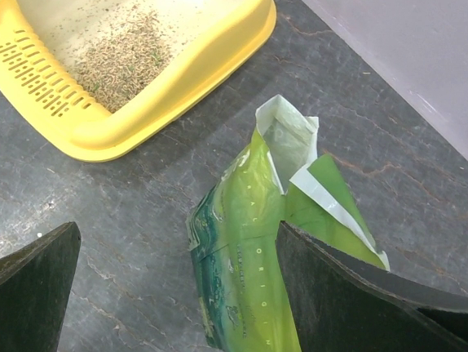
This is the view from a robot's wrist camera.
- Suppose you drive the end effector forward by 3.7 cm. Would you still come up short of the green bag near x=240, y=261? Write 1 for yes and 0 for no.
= 1
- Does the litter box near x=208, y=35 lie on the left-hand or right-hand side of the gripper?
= right
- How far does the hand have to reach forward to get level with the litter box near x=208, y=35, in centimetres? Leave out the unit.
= 29.7
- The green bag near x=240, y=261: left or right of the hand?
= right
